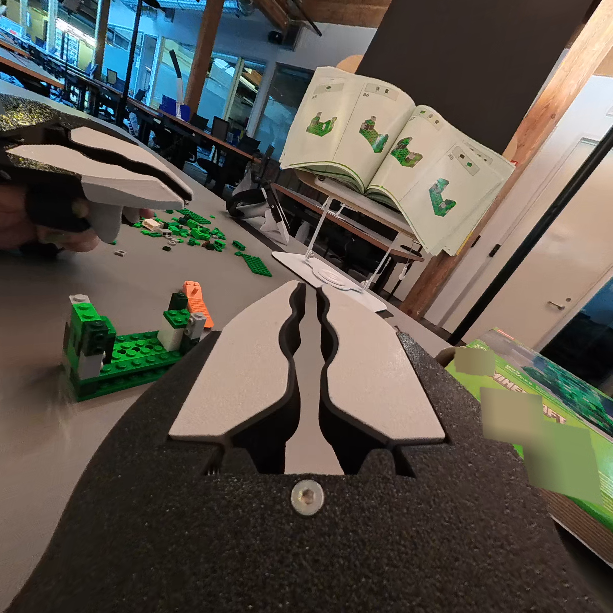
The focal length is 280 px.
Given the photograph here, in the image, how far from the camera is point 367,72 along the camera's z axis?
472 millimetres

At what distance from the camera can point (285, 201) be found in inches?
89.55

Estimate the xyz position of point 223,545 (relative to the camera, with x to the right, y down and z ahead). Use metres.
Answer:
(-0.013, 0.038, 0.044)

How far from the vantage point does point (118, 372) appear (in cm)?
15.9

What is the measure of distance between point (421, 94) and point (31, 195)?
54.3cm

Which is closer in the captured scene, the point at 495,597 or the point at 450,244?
the point at 495,597

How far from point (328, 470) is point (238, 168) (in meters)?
3.874

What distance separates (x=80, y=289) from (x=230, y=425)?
0.239 meters

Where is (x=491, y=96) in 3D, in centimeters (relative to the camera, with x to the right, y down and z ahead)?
(30.2, -34.3, 44.8)

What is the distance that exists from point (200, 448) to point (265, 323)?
0.046 m

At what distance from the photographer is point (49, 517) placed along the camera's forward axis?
0.111 m

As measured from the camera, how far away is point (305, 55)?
183.26 inches

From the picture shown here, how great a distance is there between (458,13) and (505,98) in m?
0.160

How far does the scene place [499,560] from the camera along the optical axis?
1.65 inches

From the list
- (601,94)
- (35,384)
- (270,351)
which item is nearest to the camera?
(270,351)

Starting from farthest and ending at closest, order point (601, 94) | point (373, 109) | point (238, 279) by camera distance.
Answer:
point (601, 94) → point (373, 109) → point (238, 279)

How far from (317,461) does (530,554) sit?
6.13 inches

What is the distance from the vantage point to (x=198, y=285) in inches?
11.65

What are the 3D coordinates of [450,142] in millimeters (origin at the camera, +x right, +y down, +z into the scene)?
(236, -268, 450)

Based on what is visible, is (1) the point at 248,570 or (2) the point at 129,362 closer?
(1) the point at 248,570

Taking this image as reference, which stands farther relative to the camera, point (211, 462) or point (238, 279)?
point (238, 279)

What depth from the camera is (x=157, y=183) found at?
186 mm

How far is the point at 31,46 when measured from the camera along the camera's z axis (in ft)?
13.557
